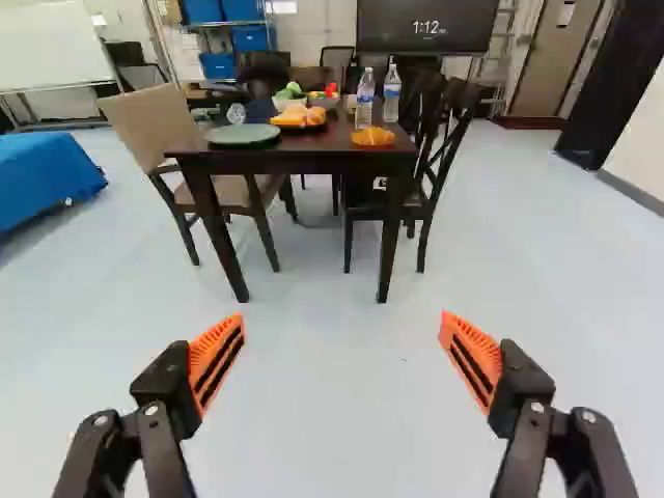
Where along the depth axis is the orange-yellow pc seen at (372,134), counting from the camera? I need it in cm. Approx. 76.0 centimeters.
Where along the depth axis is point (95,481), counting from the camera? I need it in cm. Approx. 8.0 centimeters.
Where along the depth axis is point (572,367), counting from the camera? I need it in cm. Approx. 95.6 centimeters.
